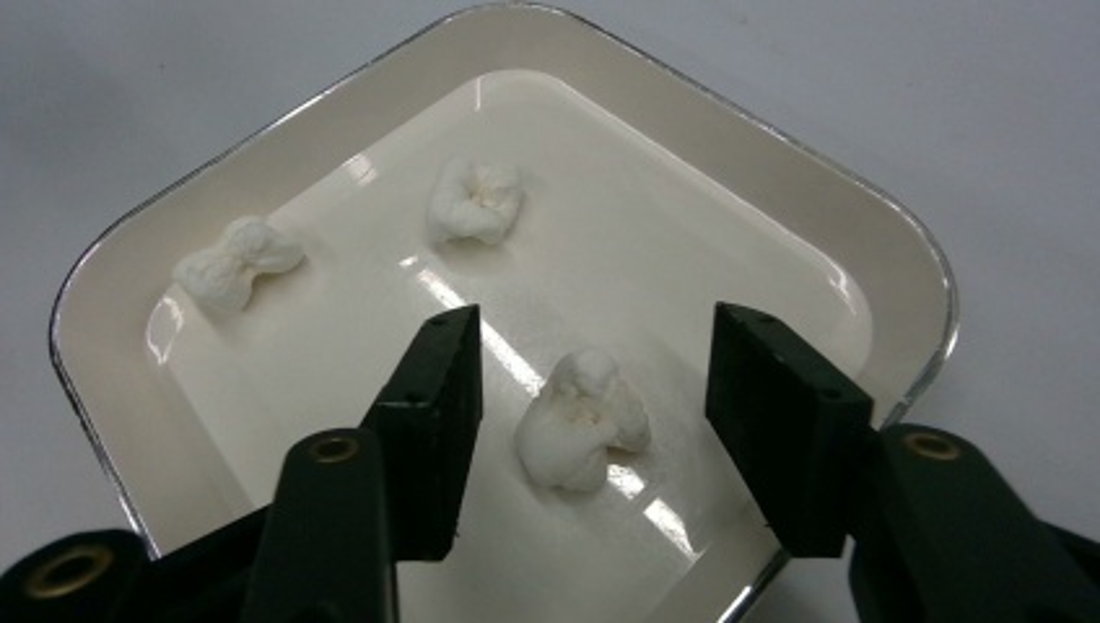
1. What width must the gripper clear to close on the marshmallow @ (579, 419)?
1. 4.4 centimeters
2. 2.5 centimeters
2.
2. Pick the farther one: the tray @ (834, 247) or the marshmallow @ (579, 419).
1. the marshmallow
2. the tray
2.
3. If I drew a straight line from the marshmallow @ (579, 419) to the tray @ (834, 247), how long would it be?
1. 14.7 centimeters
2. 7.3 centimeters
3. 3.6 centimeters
2.
